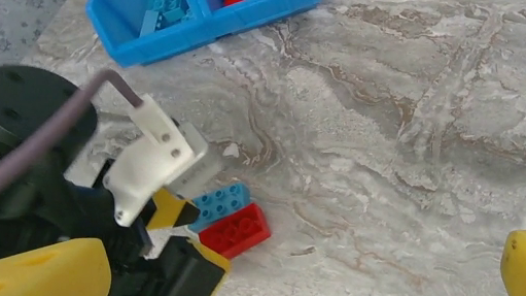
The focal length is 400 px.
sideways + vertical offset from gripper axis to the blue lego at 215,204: Shift 8.7 centimeters left and 19.7 centimeters down.
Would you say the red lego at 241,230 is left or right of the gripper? Should be left.
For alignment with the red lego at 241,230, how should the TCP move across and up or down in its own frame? Shift 5.7 centimeters left and 20.2 centimeters down.
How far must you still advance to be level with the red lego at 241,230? It's 22.4 centimeters.
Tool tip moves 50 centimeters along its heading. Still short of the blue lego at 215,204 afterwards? Nope.
